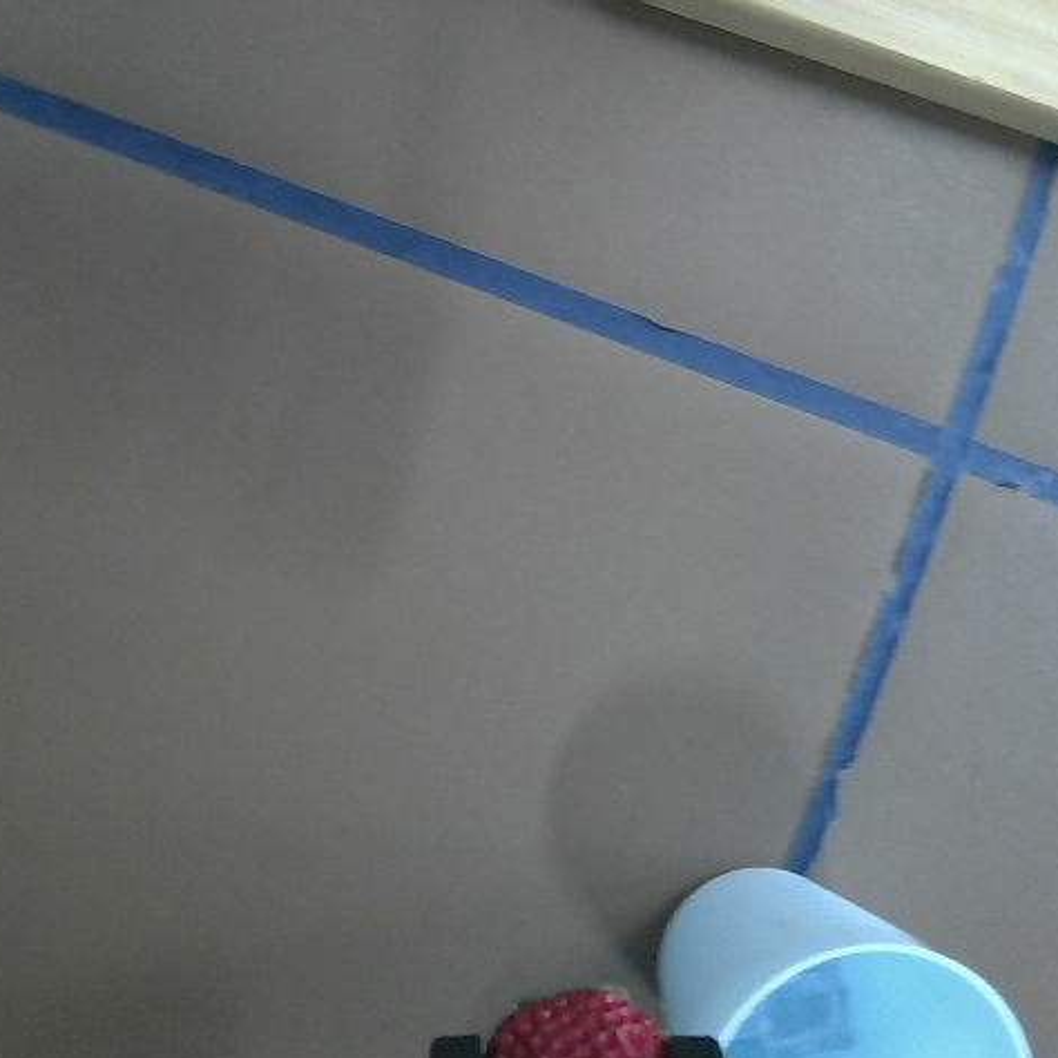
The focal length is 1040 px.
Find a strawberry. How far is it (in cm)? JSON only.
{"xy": [579, 1027], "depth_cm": 15.3}
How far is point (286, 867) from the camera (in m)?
0.30
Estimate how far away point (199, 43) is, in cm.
28.9
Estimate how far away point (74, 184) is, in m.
0.29
